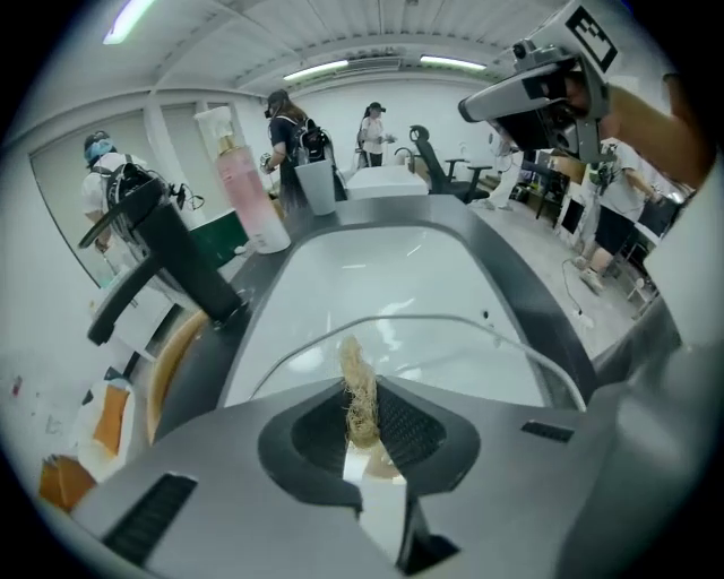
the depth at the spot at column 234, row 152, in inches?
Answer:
6.8 in, roughly.
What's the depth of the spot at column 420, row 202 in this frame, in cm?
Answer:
The spot at column 420, row 202 sits about 37.6 cm away.
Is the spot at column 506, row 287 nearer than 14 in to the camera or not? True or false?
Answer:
true
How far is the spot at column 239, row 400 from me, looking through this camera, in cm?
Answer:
The spot at column 239, row 400 sits about 13.3 cm away.
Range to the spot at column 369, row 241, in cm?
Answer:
I'd say 31.6 cm.
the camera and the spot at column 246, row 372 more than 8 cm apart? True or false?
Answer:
true
